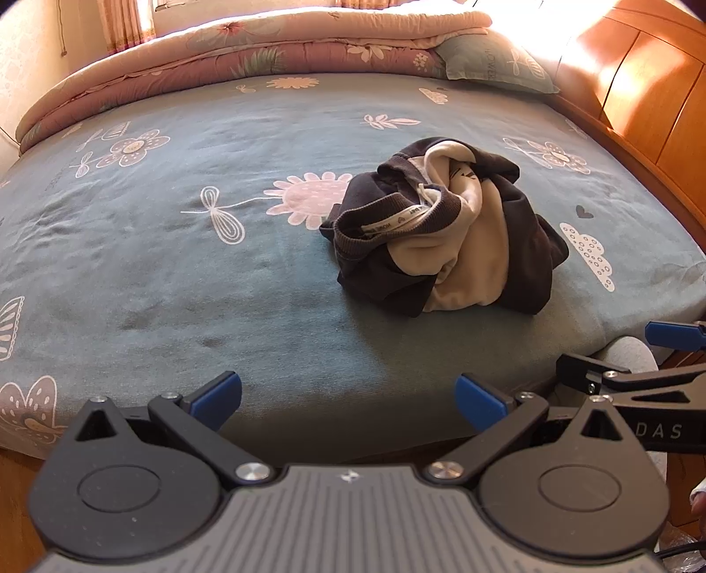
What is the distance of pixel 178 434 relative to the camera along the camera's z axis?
2.70 inches

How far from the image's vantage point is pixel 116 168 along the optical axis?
308 millimetres

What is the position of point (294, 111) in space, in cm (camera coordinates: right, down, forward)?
(-8.0, -26.2, 40.5)

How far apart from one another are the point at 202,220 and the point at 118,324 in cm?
10.6

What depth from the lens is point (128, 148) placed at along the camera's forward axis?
348 millimetres

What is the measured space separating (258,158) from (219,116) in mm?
186

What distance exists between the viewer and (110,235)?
8.88 inches

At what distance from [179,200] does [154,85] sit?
611mm

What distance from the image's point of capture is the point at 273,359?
16.7 centimetres

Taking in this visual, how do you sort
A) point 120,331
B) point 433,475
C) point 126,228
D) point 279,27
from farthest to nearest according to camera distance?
point 279,27
point 126,228
point 120,331
point 433,475

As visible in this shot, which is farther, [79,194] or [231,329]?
[79,194]

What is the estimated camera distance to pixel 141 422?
0.252 ft

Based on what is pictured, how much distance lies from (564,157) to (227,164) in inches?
18.17

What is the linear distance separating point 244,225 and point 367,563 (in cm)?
23.1

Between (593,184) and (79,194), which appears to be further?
(593,184)

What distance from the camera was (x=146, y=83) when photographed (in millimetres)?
553

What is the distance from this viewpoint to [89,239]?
0.222m

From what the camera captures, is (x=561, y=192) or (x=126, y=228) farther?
(x=561, y=192)

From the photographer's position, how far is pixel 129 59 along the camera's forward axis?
20.48 inches

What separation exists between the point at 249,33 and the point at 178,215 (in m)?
0.626

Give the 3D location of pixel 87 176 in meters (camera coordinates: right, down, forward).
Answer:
(-0.346, -0.160, 0.305)

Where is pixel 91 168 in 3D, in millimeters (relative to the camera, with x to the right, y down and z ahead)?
(-357, -178, 319)

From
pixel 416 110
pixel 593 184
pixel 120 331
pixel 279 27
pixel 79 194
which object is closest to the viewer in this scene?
pixel 120 331
